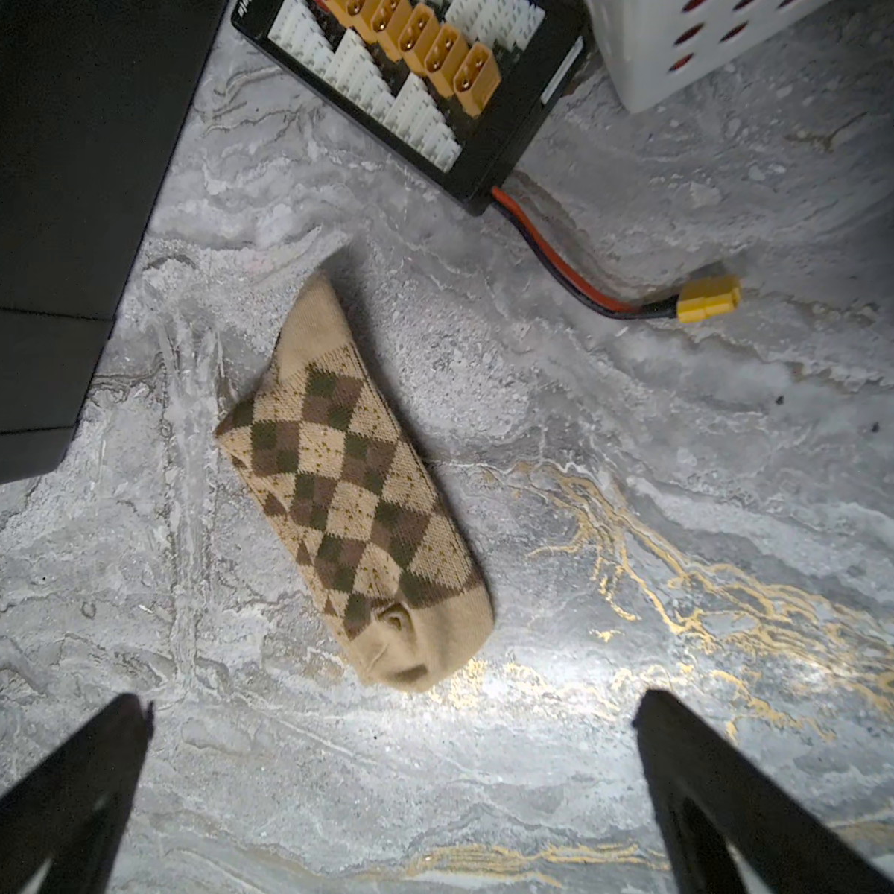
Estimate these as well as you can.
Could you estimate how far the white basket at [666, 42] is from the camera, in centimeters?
13.7
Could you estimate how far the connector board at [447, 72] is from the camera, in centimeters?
18.5
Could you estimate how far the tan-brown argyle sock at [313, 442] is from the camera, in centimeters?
23.4
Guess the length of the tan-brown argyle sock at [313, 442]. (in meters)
0.151
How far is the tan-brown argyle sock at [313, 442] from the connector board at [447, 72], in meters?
0.149
